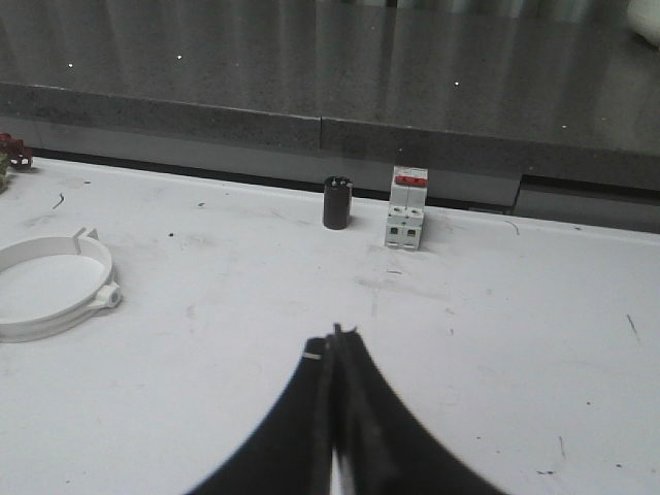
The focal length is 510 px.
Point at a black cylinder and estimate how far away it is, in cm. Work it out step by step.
Pixel: (337, 188)
Opposite edges: (336, 229), (338, 176)
Span in pixels = √((338 - 336)² + (229 - 176)²) = 53 px
Physical span ≈ 5.6 cm
Depth = focal length × physical span / span in pixels = 510 × 5.6 / 53 = 53.9 cm
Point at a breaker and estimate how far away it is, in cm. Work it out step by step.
Pixel: (406, 198)
Opposite edges: (402, 246), (411, 167)
Span in pixels = √((411 - 402)² + (246 - 167)²) = 80 px
Physical span ≈ 8.1 cm
Depth = focal length × physical span / span in pixels = 510 × 8.1 / 80 = 51.6 cm
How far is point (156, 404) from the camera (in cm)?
35.8
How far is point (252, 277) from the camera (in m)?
0.477
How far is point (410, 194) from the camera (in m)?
0.500
